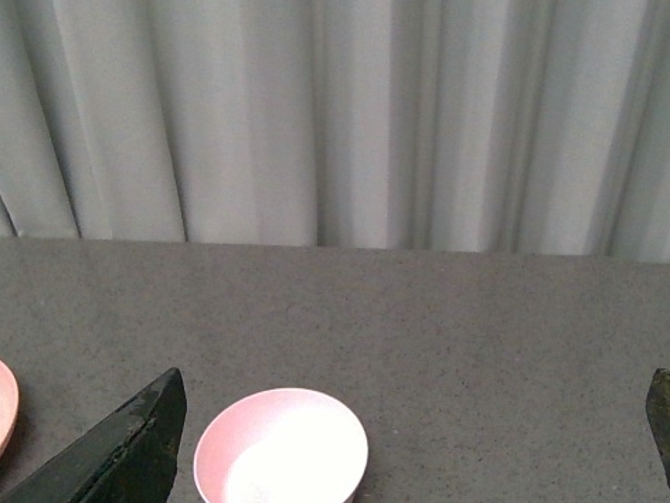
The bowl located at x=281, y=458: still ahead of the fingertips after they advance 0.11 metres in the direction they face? yes
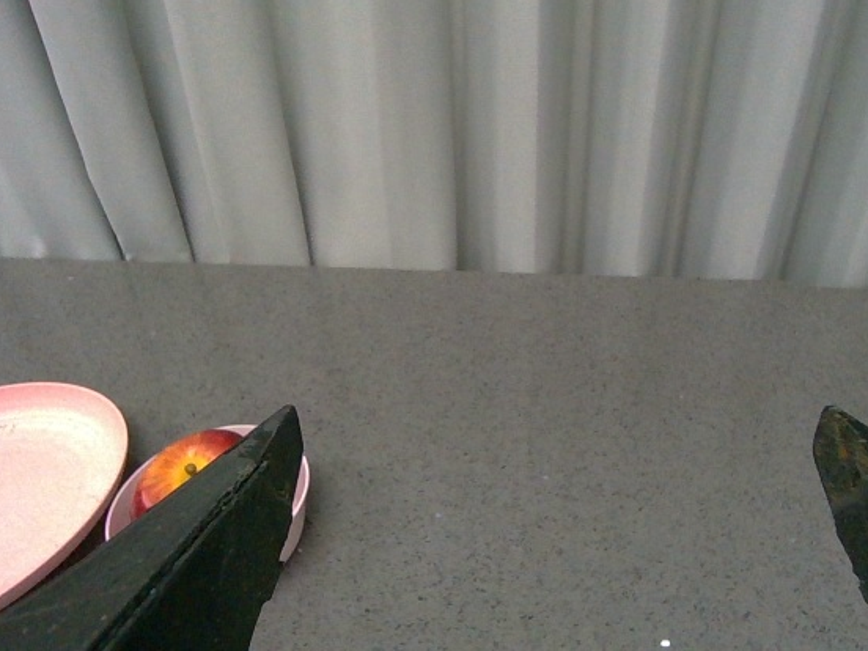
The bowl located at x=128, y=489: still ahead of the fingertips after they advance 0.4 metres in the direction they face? no
